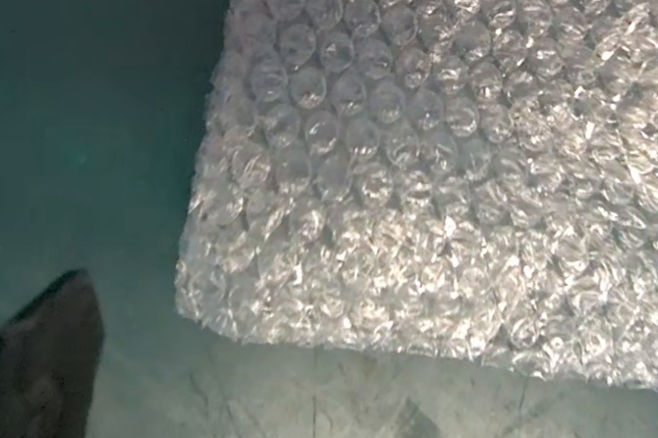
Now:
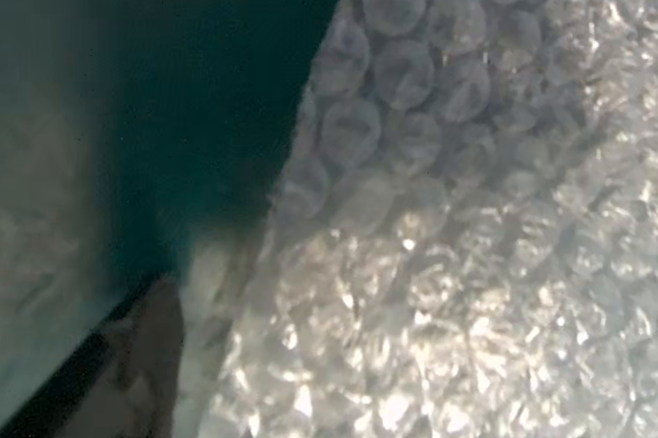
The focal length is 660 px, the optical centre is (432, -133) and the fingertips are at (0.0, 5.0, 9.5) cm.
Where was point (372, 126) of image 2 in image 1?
[271, 34]
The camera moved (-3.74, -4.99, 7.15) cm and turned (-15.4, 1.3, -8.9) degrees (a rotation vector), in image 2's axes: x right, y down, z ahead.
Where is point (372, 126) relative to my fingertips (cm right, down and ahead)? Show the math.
Match in image 1: (271, 34)
Lens distortion: small
With the camera's turn undone = (271, 34) rotated by (15.4, -1.3, 8.9) degrees = (250, -173)
Parallax in y = -173 - 126 = -299 px
Pixels from centre = -173 - (-133) = -40 px
Depth = (focal length · move down - pixels from centre · move ahead) / parallax = (660 · (-4.99) - (-40) · 7.15) / (-299) = (-3293.4 - (-286)) / (-299) = -3007.4 / (-299) = 10.1 cm
Right of the camera ≈ -0.9 cm
Down from the camera ≈ 3.7 cm
Offset = (right, down, depth) - fingertips = (-0.9, 3.7, 10.1) - (0.0, 5.0, 9.5) = (-0.9, -1.3, 0.6) cm
Would closing now pinch that exact spot? maybe
